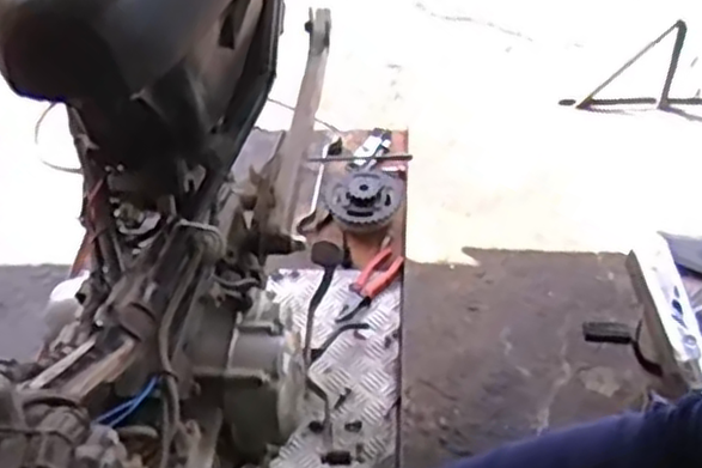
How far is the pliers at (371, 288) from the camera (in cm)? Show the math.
Edge pixels: (397, 254), (340, 320)
Real span across the view ≈ 15.2 cm
Apparent span = √((397 - 340)² + (320 - 254)²) = 87 px
Focal length ≈ 810 px
Depth = focal length · real span / apparent span = 810 · 15.2 / 87 = 141.5 cm
